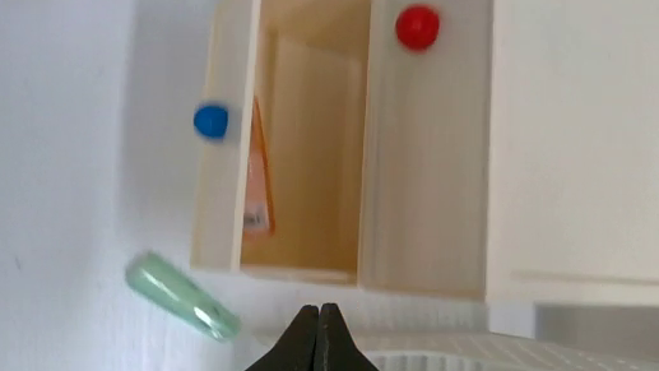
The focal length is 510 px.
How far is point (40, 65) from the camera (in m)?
0.313
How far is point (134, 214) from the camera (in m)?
0.340
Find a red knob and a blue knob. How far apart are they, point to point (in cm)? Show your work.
Red knob: at (420, 22), depth ≈ 20.2 cm
Blue knob: at (213, 115), depth ≈ 24.0 cm
Offset in the image plane ≈ 9.7 cm
Depth offset = 24.0 - 20.2 = 3.8 cm
Total distance = sqrt(offset in the image plane^2 + depth offset^2) = sqrt(9.7^2 + 3.8^2) = 10.4 cm
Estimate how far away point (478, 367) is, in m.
0.496
